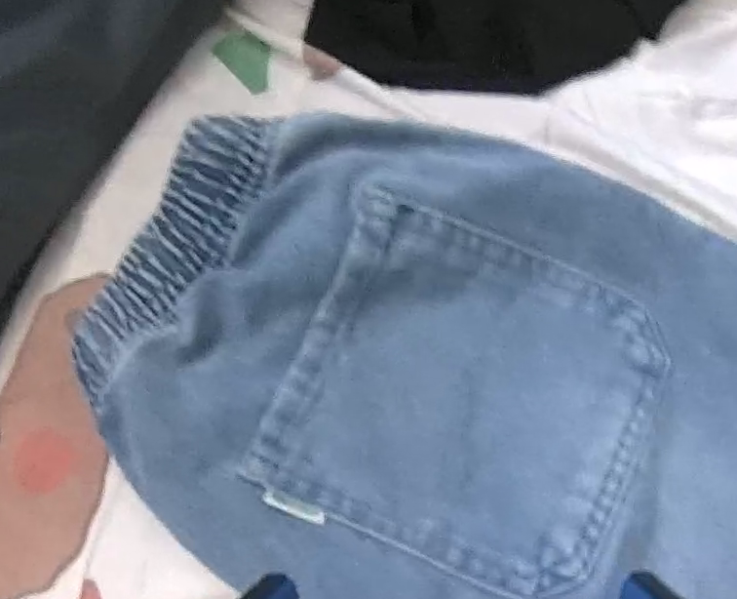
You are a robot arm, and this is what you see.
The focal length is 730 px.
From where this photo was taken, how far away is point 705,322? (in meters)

0.296 meters.

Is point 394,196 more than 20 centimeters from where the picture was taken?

Yes.

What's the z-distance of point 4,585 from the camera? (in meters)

0.323 meters.

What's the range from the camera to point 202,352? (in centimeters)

32.1 centimeters.

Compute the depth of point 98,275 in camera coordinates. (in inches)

15.2 inches.

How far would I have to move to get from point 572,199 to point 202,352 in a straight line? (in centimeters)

18.0 centimeters.

